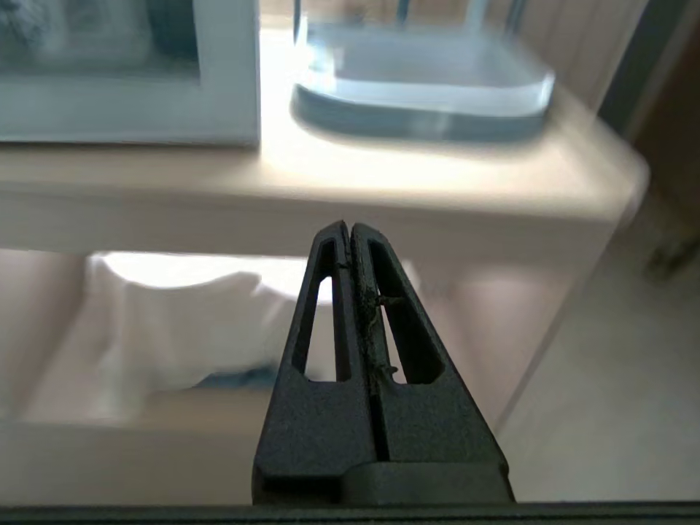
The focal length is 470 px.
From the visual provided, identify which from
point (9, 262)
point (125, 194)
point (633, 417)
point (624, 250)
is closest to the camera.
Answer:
point (125, 194)

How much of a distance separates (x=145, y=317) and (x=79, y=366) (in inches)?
9.42

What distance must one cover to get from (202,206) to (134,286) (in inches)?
12.20

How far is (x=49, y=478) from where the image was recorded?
910 millimetres

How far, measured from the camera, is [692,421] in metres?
1.425

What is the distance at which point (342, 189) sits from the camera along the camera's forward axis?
0.502m

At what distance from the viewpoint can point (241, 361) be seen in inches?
31.82

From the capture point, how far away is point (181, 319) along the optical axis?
2.462 ft

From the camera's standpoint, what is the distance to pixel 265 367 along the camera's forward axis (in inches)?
33.11

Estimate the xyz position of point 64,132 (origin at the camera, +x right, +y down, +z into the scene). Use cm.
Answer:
(-31.5, -14.4, 49.8)

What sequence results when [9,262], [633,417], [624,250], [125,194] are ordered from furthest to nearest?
[624,250] > [633,417] > [9,262] > [125,194]

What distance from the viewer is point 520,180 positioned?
549mm

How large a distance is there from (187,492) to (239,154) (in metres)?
0.767

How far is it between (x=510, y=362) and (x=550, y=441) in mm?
676

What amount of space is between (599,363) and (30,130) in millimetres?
1579

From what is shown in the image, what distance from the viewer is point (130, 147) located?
1.715 feet

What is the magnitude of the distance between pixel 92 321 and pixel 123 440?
25.8 centimetres

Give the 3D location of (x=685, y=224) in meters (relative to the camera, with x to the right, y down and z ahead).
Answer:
(1.380, -0.158, 2.079)

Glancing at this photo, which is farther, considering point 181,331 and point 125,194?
point 181,331

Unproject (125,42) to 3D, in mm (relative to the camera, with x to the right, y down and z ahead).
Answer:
(-226, -220, 457)

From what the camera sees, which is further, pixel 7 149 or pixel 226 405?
pixel 226 405

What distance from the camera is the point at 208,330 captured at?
0.766 meters

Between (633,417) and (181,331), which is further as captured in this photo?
(633,417)
